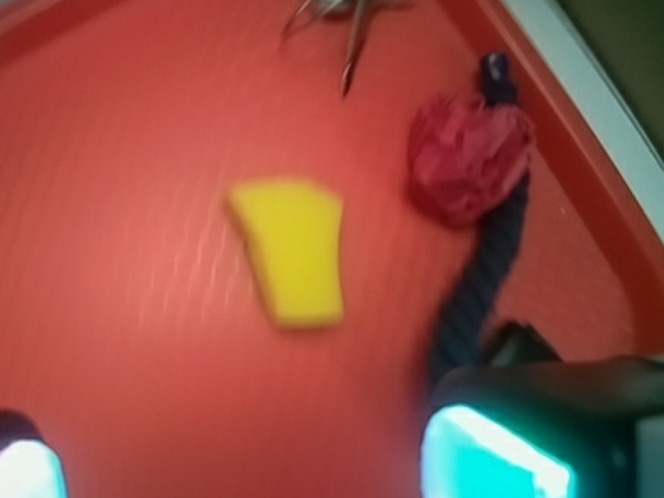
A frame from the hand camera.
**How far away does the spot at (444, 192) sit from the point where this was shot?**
~210 mm

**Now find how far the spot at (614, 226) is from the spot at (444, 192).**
~85 mm

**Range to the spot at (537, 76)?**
~237 mm

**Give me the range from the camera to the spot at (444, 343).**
~201 mm

